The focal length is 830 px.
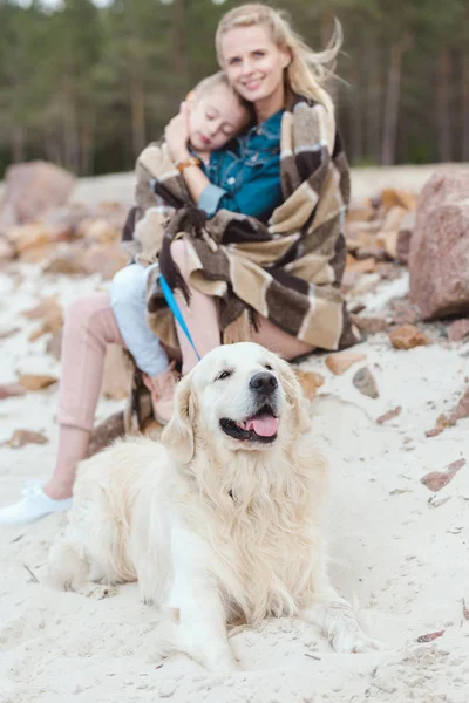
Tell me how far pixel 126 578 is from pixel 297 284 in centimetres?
148

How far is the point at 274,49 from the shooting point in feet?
12.3

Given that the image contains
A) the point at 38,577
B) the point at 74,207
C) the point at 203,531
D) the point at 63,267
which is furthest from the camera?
the point at 74,207

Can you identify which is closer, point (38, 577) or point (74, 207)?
point (38, 577)

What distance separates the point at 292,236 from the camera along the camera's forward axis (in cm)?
370

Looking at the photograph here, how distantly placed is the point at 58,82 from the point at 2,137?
4.03m

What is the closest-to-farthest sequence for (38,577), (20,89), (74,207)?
(38,577) < (74,207) < (20,89)

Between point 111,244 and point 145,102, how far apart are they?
19.2m

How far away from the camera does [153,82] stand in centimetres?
2506

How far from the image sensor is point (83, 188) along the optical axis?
18094 mm

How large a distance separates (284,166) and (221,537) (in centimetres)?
183

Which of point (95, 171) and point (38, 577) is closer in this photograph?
point (38, 577)

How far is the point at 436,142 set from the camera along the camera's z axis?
27.0 m

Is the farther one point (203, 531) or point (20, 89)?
point (20, 89)

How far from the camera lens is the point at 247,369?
96.1 inches

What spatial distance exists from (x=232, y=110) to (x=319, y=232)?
0.68 meters

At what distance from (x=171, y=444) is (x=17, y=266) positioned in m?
6.08

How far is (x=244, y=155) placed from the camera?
12.5 ft

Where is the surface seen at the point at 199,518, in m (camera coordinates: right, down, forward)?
(-0.11, 0.51, 2.53)

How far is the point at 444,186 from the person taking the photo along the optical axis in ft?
13.7

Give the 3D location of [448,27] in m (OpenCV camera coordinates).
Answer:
(5.54, -8.39, 21.47)

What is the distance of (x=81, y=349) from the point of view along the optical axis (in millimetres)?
3633

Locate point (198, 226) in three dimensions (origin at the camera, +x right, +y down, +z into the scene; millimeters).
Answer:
(-154, -539, 3584)
